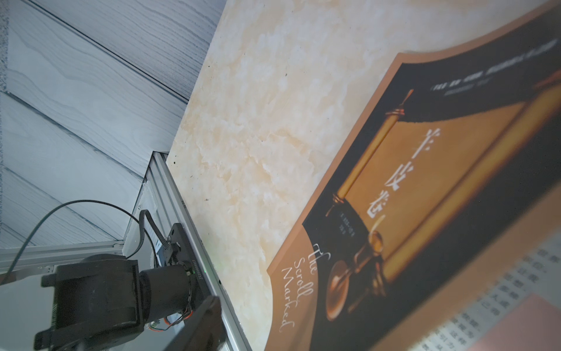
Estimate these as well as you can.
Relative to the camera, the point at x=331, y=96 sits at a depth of 18.4 cm.
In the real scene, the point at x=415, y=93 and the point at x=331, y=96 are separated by 6.7 cm, point to point.
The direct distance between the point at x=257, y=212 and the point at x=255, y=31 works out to 22.4 cm.
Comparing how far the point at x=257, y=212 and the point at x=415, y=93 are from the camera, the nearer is the point at x=415, y=93.
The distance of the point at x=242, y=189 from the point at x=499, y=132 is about 22.2 cm.
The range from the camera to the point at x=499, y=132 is 11.0 cm.
